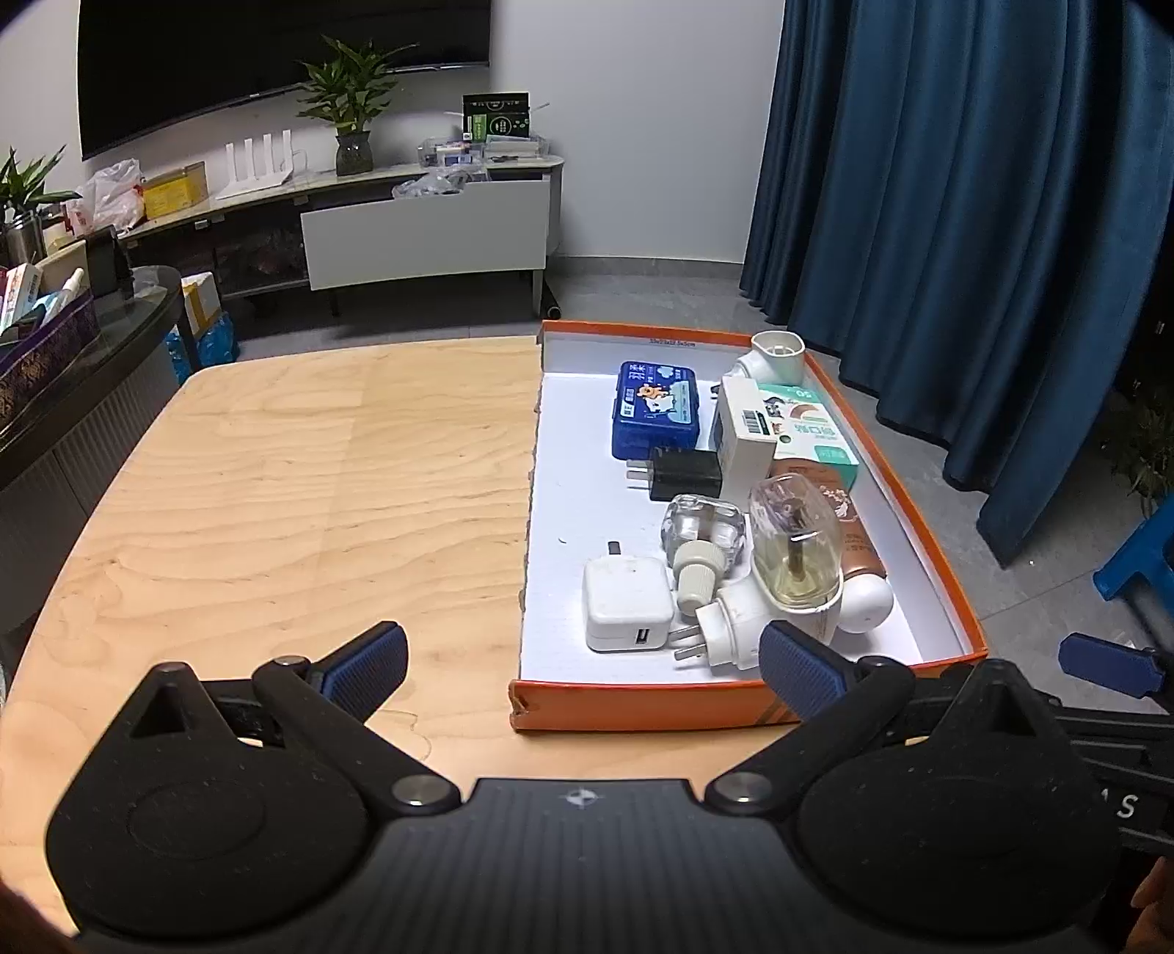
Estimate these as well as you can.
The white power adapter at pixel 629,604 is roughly 0.04 metres across.
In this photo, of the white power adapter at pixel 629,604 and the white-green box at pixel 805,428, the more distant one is the white-green box.
